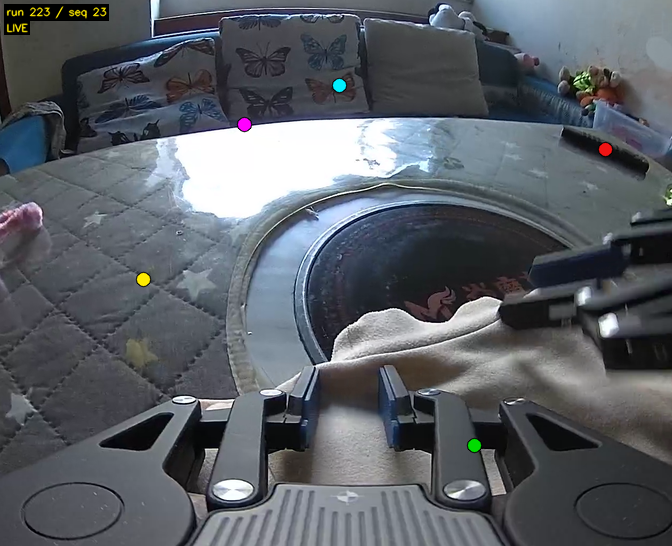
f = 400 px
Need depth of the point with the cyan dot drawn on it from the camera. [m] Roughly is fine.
1.6
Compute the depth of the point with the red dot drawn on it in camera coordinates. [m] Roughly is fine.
0.5
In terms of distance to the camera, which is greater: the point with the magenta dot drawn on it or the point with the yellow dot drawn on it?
point with the magenta dot drawn on it
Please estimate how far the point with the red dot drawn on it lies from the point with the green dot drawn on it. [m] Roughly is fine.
0.7
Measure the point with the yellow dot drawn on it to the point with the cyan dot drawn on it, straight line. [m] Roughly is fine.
1.6
